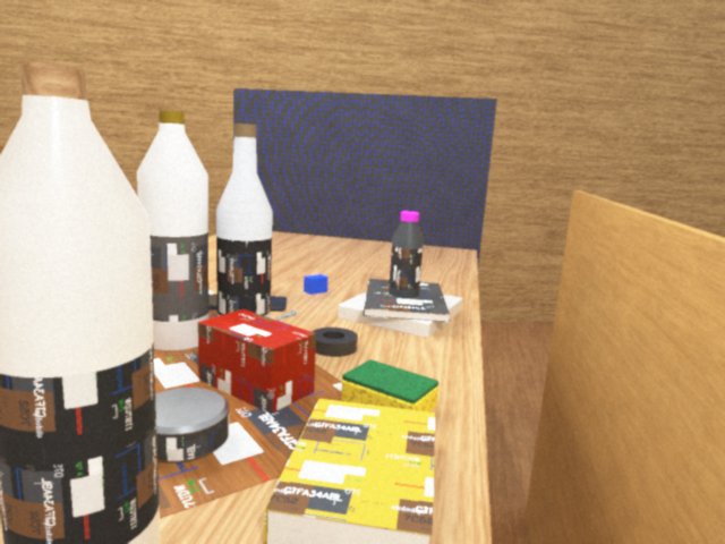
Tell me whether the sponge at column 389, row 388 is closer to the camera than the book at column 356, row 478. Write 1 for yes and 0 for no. 0
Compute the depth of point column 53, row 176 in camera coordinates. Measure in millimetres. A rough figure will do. 261
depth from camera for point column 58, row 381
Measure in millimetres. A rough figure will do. 272
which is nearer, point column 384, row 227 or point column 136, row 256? point column 136, row 256
